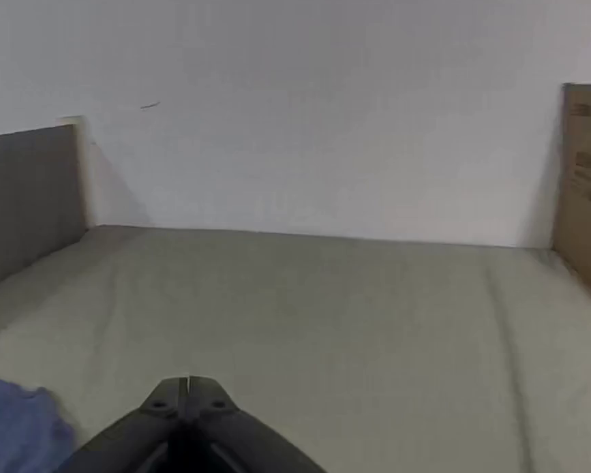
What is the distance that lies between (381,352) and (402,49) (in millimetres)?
785

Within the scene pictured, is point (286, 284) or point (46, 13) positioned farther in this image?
point (46, 13)

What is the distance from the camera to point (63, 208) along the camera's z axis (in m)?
1.00

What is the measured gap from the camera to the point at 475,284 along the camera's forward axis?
85.6 cm

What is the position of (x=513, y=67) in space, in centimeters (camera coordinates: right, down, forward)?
(64.9, -45.4, 94.9)

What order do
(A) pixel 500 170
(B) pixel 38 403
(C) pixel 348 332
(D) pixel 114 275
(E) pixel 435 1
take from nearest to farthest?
(B) pixel 38 403, (C) pixel 348 332, (D) pixel 114 275, (E) pixel 435 1, (A) pixel 500 170

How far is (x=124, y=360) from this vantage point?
0.53 m

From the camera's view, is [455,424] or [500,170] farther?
[500,170]

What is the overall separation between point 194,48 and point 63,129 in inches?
18.55

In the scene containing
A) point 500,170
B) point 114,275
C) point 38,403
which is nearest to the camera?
point 38,403

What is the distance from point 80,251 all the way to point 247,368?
2.255ft

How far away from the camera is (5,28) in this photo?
0.99 metres

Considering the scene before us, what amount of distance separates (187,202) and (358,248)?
20.98 inches

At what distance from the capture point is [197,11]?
3.175ft

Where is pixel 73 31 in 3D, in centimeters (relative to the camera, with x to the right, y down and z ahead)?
(-68.5, -68.4, 99.5)

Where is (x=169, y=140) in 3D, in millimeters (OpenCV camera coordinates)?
(-372, -292, 1098)

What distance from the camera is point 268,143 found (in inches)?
42.52

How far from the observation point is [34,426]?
36.0cm

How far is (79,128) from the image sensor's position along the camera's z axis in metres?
1.07

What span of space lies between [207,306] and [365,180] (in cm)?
59.8

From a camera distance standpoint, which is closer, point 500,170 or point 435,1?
point 435,1

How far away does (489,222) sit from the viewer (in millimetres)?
1096

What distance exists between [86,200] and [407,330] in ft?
3.35
